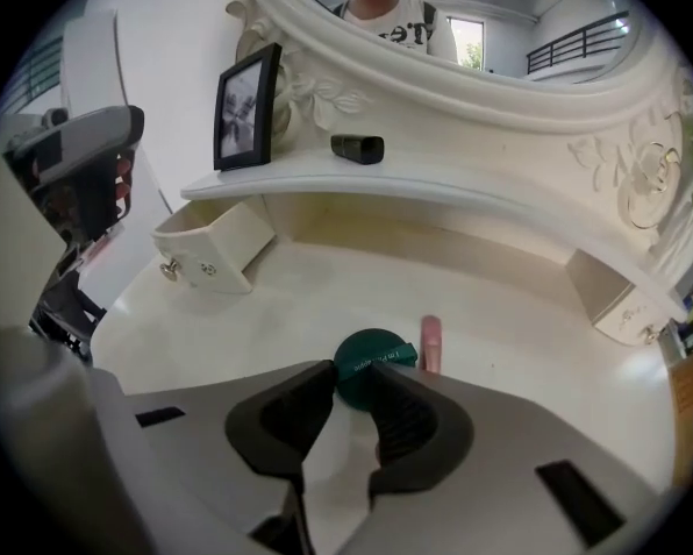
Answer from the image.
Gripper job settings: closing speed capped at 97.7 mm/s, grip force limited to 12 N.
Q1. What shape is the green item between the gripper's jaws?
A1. Round, like a disc

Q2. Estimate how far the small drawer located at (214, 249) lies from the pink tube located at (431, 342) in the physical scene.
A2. 18.1 centimeters

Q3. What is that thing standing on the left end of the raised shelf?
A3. It's a picture frame with a black border.

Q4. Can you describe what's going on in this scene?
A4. A gripper is reaching over a white vanity table with carved decoration and a mirror, with its jaws at a dark green round object. A pink item lies nearby on the tabletop, and a picture frame and a small dark object sit on the shelf above. Another mechanical device is visible on the left.

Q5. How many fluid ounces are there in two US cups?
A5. 16 fluid ounces

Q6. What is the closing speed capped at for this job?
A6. 97.7 mm/s

